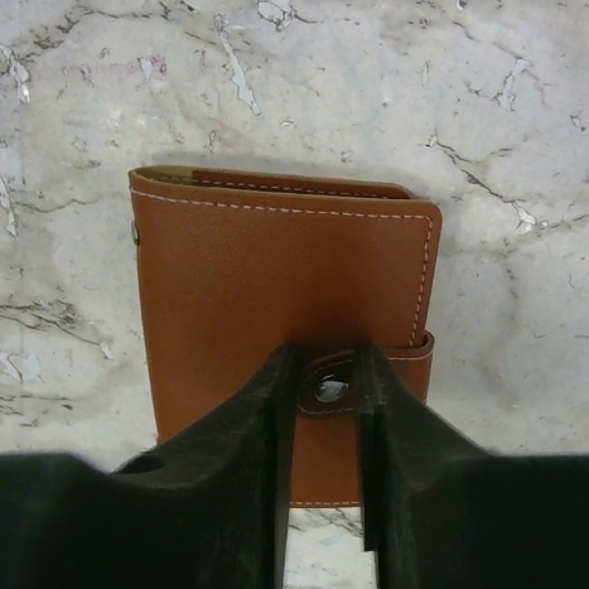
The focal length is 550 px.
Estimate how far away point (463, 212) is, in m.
0.15
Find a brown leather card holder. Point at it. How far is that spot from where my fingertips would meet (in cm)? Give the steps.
Where the fingertips would meet: at (328, 357), depth ~ 14.9 cm
Brown leather card holder: at (288, 260), depth ~ 14.3 cm
Ahead = object depth - fingertip depth = 14.3 - 14.9 = -0.6 cm
Right of the fingertips ~ -1.0 cm
Down from the fingertips ~ -2.6 cm
Total distance = sqrt(ahead**2 + right**2 + down**2) = sqrt((-0.6)**2 + (-1.0)**2 + (-2.6)**2) = 2.8 cm
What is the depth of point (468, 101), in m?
0.13
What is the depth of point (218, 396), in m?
0.16
